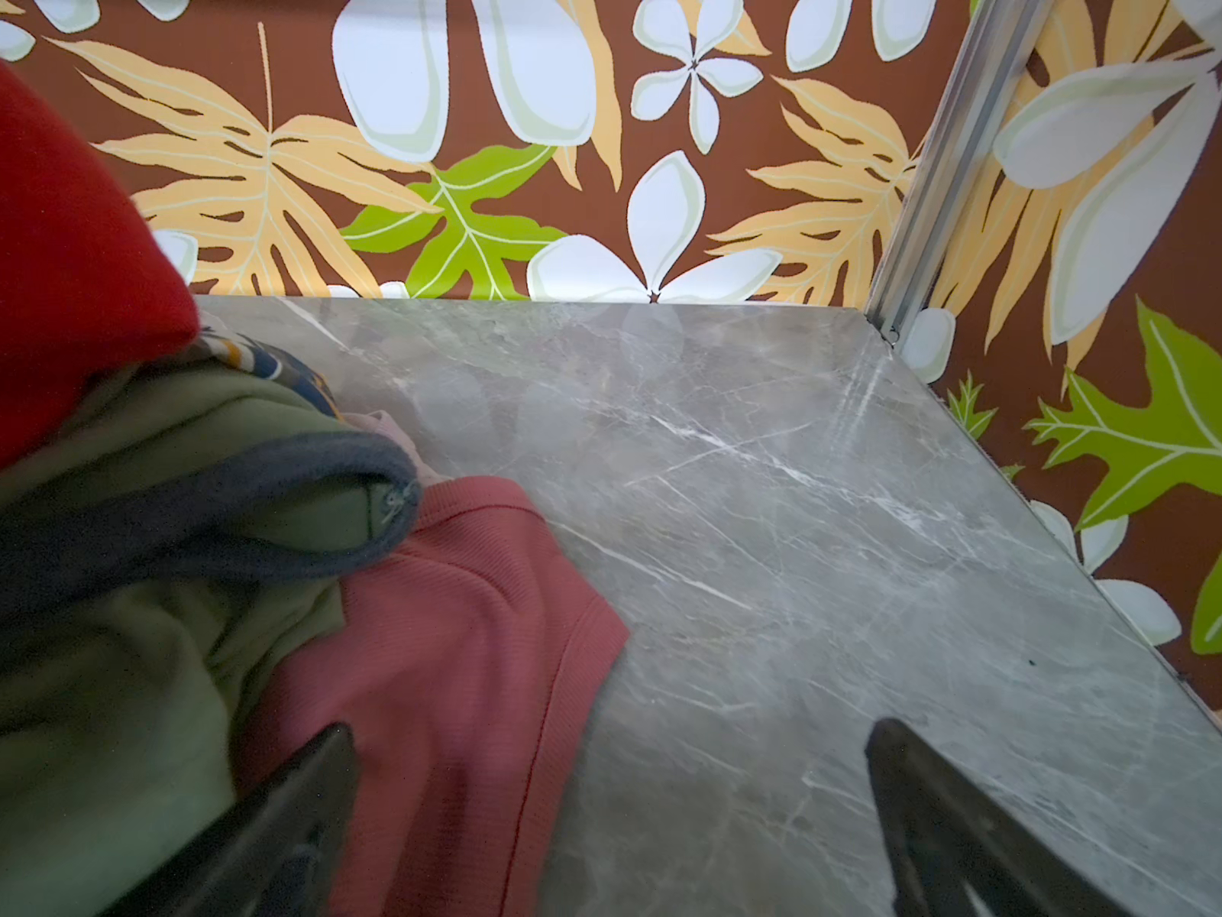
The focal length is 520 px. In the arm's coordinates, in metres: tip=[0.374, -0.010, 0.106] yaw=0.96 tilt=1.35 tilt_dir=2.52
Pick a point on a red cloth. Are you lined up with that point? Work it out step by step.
Red cloth: at (470, 657)
Spot straight below the gripper: (591, 900)
Error right in the image ≈ -0.037 m
Error up in the image ≈ 0.042 m
Image right, in the arm's axes = (cos(yaw), sin(yaw)) = (cos(0.96), sin(0.96)) = (0.574, 0.819)
Image up, in the arm's axes = (-sin(yaw), cos(yaw)) = (-0.819, 0.574)
Move = error right × image right + error up × image up = -0.037 × (0.574, 0.819) + 0.042 × (-0.819, 0.574) = (-0.056, -0.006) m
Target = tip + move = (0.374, -0.010) + (-0.056, -0.006) = (0.318, -0.016) m
Distance to move = √((-0.056)² + (-0.006)²) = 0.056 m
Lined up (within 0.02 m)? 0.056 ≥ 0.02, so no
